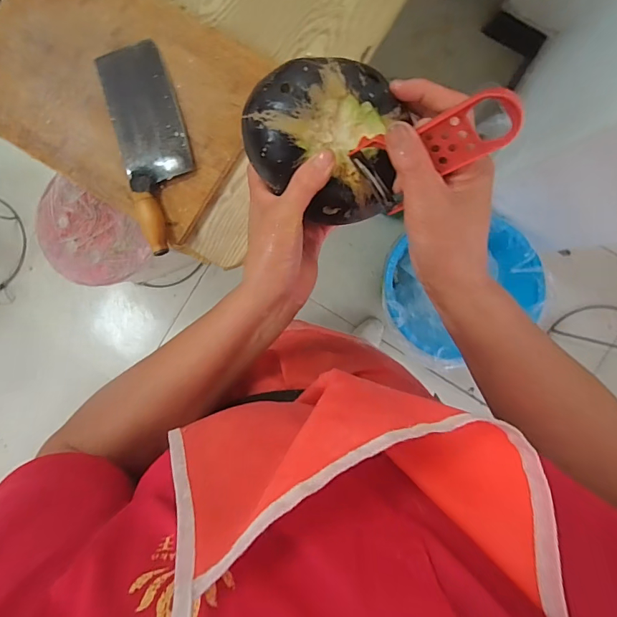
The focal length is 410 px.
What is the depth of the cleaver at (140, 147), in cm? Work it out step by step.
Edge pixels: (111, 51), (168, 251)
Actual size: about 31.4 cm
Size in the image = sqrt((168 - 111)^2 + (251 - 51)^2) = 208 px
Distance from the camera = focal length * actual size / size in the image = 410 * 31.4 / 208 = 61.9 cm
